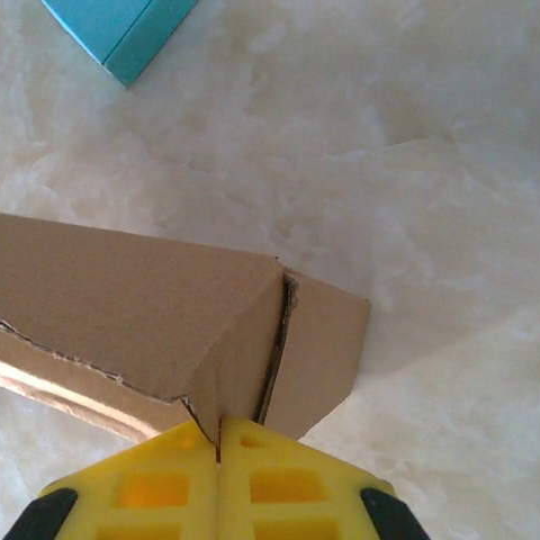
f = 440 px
Input: What move in the gripper's own frame would carry the fingertips to the teal box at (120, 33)? A rough figure will do.
Output: Left 6 cm, then up 9 cm, then forward 26 cm
